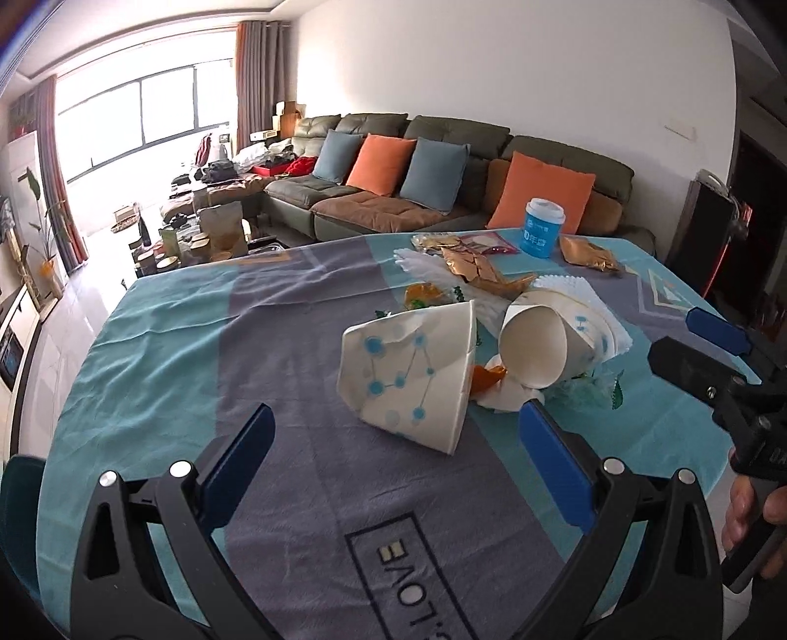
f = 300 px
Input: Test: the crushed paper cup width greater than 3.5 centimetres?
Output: yes
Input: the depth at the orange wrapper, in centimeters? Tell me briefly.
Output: 18.9 centimetres.
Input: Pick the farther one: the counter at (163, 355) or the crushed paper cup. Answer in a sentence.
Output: The counter is farther.
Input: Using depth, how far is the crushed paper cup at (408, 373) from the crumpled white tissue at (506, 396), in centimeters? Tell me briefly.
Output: Estimated: 6.7 centimetres.
